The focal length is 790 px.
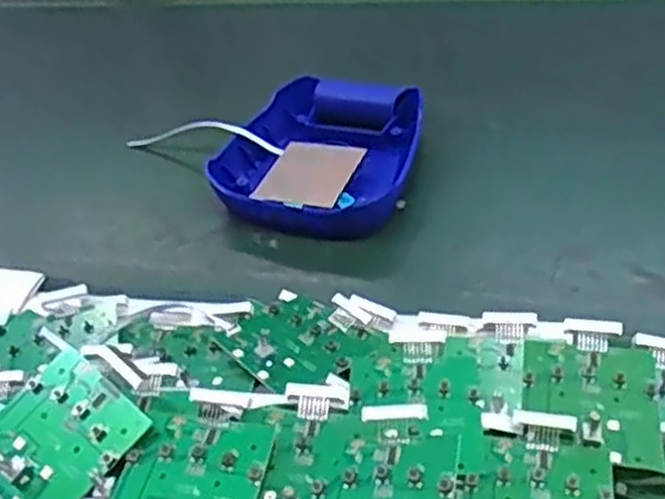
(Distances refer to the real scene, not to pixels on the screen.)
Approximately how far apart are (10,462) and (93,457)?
41 mm

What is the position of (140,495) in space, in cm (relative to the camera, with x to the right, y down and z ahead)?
(-10.0, 12.8, 41.6)

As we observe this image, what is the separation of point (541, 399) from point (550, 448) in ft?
0.107

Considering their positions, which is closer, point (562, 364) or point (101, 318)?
point (562, 364)

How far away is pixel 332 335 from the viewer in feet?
1.747

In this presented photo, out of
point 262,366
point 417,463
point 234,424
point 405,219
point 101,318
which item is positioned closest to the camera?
point 417,463

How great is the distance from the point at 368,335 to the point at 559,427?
0.478 ft

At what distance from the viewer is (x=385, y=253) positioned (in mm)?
640

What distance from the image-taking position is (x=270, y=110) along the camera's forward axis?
0.745m

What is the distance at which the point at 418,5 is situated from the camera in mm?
942

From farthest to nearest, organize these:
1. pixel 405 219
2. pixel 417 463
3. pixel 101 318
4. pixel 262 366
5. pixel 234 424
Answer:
pixel 405 219 → pixel 101 318 → pixel 262 366 → pixel 234 424 → pixel 417 463

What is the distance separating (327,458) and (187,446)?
0.250ft

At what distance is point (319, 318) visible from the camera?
543 mm

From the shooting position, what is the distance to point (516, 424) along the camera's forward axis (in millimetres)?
445

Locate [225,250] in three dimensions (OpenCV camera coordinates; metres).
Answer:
(-0.089, 0.000, 0.664)

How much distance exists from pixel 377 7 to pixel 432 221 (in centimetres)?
39.9

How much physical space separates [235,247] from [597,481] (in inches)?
13.93

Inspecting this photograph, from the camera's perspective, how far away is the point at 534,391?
0.461 metres

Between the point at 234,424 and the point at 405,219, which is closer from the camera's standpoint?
the point at 234,424

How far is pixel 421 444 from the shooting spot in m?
0.405

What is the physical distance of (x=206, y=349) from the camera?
0.533 meters

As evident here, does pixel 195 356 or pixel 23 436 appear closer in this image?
pixel 23 436

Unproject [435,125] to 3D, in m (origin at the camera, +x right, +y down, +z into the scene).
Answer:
(0.096, -0.116, 0.739)
